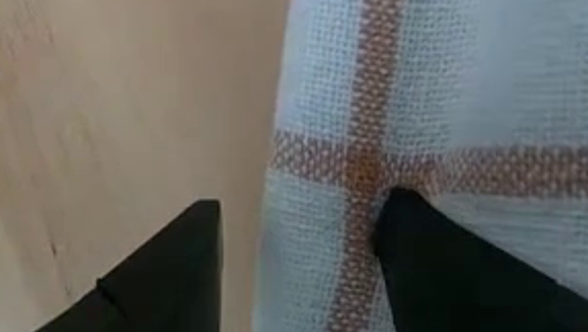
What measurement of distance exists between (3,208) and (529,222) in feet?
0.350

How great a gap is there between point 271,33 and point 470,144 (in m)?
0.040

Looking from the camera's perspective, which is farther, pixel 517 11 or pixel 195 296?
pixel 517 11

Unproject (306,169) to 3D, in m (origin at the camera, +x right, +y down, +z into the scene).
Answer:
(0.002, 0.000, 0.110)

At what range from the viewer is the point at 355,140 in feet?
0.354

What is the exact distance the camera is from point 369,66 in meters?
0.106

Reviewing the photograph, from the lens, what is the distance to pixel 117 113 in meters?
0.130

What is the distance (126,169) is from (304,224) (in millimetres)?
41

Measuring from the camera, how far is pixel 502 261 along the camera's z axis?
83 mm

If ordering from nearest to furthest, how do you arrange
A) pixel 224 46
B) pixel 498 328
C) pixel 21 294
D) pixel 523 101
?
pixel 498 328 → pixel 523 101 → pixel 224 46 → pixel 21 294

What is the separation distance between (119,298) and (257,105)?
57 mm

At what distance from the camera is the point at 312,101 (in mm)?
108

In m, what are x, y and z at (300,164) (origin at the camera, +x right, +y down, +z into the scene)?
(0.001, 0.000, 0.110)

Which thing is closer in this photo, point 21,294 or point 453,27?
point 453,27

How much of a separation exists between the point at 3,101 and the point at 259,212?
63 mm

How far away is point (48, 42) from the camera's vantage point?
0.436 feet

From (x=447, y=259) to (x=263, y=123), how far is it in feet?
0.156

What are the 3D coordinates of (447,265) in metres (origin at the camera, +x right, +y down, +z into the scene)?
(0.018, 0.012, 0.083)

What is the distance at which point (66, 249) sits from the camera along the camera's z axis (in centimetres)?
13.8

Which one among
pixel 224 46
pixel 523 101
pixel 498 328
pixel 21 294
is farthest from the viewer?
pixel 21 294

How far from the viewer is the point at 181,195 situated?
127mm

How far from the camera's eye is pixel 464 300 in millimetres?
78
